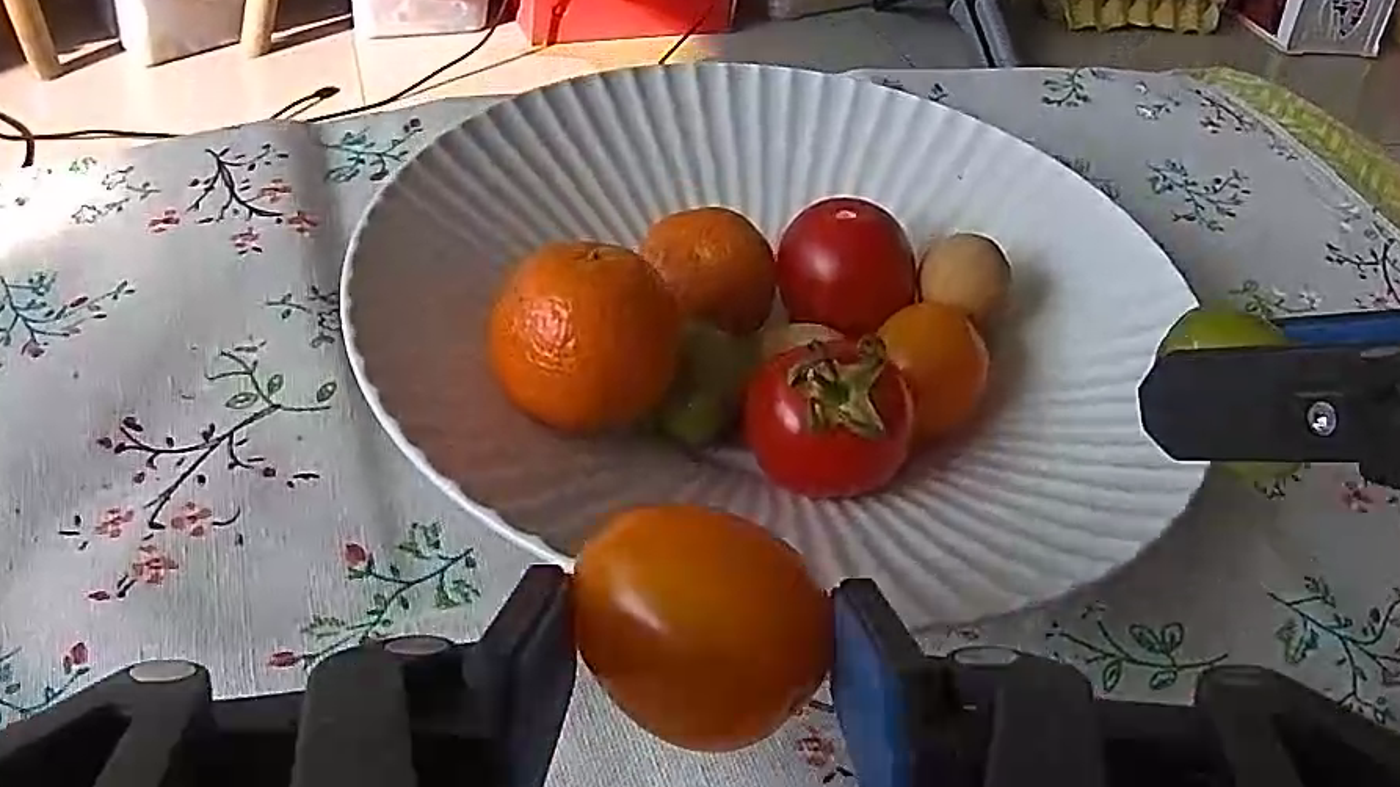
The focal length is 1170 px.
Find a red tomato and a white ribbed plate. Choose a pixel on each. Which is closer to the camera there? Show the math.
Red tomato: pixel (842, 253), depth ≈ 28.7 cm
White ribbed plate: pixel (1051, 493), depth ≈ 24.9 cm
Compare the depths: 24.9 < 28.7
Closer: white ribbed plate
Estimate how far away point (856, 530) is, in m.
0.243
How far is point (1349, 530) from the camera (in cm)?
27.3
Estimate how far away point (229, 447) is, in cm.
26.3
